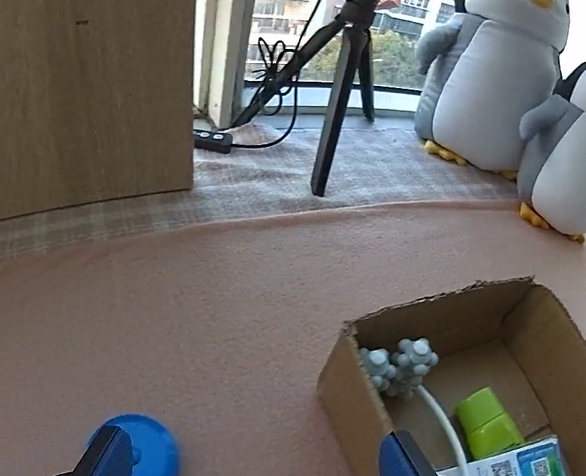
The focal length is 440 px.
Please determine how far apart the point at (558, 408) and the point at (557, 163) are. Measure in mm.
271 mm
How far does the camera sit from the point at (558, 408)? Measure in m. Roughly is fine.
0.25 m
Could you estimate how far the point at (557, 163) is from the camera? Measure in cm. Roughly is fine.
41 cm
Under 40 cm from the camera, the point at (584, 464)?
yes
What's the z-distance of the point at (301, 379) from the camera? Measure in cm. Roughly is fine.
26 cm
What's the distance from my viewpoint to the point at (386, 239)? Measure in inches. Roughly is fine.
15 in
